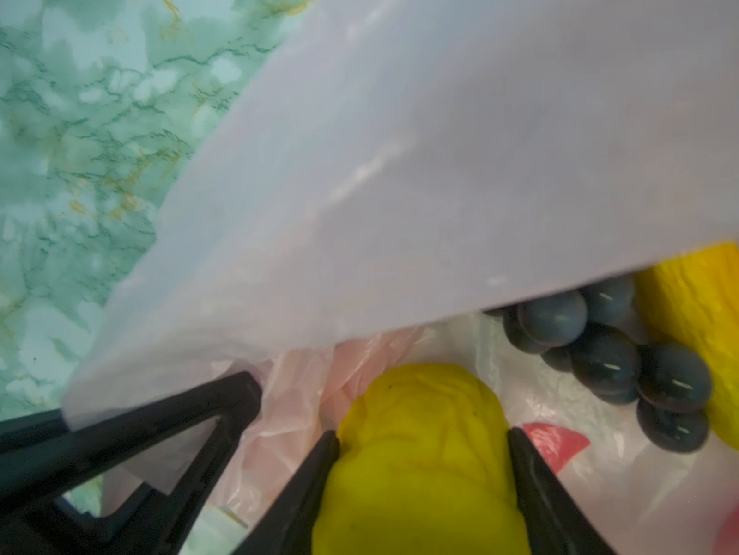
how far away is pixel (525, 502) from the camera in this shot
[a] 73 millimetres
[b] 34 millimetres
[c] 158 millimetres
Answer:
[a] 73 millimetres
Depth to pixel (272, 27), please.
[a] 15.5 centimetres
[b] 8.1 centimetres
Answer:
[a] 15.5 centimetres
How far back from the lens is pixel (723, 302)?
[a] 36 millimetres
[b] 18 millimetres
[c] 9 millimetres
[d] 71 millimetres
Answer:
[d] 71 millimetres
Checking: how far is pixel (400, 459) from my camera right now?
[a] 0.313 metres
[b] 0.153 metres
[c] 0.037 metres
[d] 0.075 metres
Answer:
[d] 0.075 metres
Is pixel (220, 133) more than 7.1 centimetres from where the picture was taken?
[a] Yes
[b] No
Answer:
[a] Yes
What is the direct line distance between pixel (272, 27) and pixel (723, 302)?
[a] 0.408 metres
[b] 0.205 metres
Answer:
[b] 0.205 metres
